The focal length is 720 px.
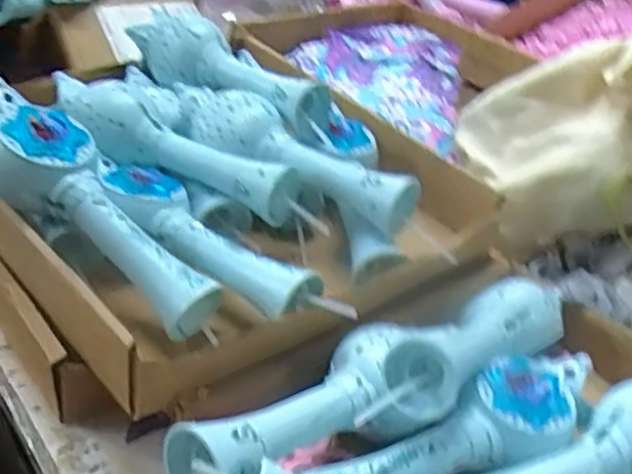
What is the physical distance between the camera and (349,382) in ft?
1.52

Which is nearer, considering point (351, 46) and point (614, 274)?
point (614, 274)

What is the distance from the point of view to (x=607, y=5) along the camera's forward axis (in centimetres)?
98.7

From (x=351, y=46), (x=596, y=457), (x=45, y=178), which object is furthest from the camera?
(x=351, y=46)

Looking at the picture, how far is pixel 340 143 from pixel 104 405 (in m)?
0.31

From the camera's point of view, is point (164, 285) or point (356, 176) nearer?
point (164, 285)

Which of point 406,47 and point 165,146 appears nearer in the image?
point 165,146

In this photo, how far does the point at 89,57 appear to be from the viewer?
84.9 centimetres

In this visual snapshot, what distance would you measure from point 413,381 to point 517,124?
0.37 m

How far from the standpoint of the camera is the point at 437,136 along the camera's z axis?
2.847ft

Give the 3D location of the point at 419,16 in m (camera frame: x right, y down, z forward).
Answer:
(0.162, -0.343, 1.138)

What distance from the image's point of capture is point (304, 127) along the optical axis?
0.65 m

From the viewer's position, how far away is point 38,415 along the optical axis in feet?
1.66

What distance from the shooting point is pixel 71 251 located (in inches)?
21.93

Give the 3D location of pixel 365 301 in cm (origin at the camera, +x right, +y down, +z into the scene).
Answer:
(3.9, 5.1, 56.9)

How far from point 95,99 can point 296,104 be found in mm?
170

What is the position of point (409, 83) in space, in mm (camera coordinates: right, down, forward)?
(121, -199, 940)

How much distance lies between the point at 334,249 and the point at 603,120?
10.80 inches

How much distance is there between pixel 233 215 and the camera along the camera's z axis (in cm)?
60.2

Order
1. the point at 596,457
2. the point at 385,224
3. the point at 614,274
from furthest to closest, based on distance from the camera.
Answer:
the point at 614,274 > the point at 385,224 > the point at 596,457

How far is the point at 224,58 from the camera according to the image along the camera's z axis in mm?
718

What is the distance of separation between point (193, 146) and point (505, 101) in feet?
1.03

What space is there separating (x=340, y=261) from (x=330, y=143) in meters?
0.11
